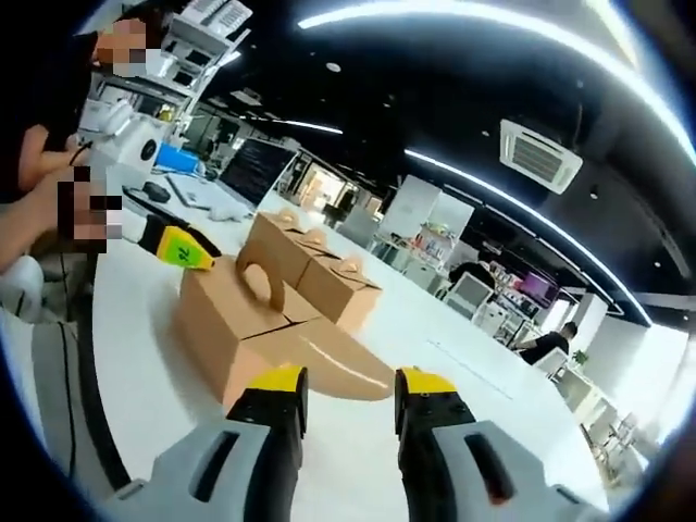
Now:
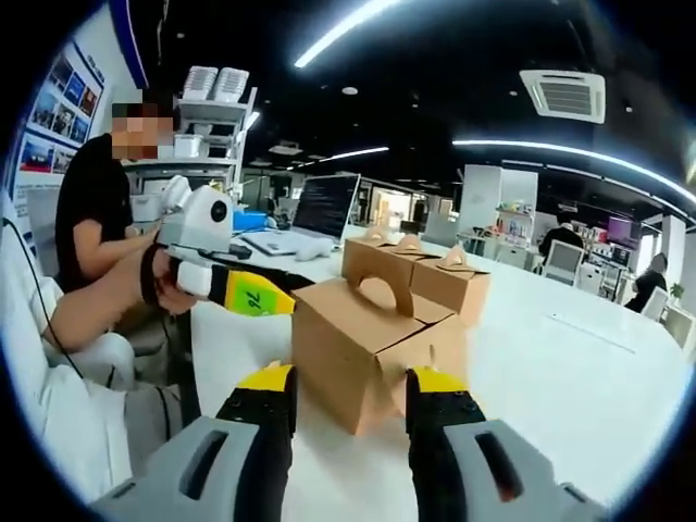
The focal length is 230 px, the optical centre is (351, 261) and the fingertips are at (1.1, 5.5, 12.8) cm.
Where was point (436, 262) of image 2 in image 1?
[331, 264]
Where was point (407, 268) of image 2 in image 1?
[303, 260]
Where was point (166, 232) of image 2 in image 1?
[95, 159]
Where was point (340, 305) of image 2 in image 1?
[222, 283]
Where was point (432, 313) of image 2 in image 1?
[300, 313]
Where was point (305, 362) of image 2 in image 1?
[187, 320]
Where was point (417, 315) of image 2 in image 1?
[285, 312]
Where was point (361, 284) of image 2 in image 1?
[247, 269]
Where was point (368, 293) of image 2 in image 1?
[249, 279]
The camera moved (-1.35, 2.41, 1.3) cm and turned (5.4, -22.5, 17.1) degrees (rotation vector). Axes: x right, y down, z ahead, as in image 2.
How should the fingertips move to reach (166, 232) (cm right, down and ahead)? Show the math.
Same point in image 1: (95, 159)
Lens distortion: too large to triangulate
Depth ≈ 16.6 cm
Right of the camera ≈ -17.7 cm
Down from the camera ≈ -2.9 cm
From the fingertips = (right, down, depth) - fingertips = (-17.7, -2.9, 16.6) - (1.1, 5.5, 12.8) = (-18.8, -8.4, 3.8) cm
Is that point where the fingertips would close? no
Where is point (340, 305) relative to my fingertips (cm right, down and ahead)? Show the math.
Same point in image 1: (222, 283)
Lens distortion: too large to triangulate
Depth ≈ 15.8 cm
Right of the camera = (x - centre x) * depth / focal length = (340 - 351) * 15.8 / 230 = -0.8 cm
Down from the camera = (y - centre y) * depth / focal length = (305 - 261) * 15.8 / 230 = 3.0 cm
From the fingertips = (right, down, depth) - fingertips = (-0.8, 3.0, 15.8) - (1.1, 5.5, 12.8) = (-1.9, -2.5, 3.0) cm
Is that point where the fingertips would close? no
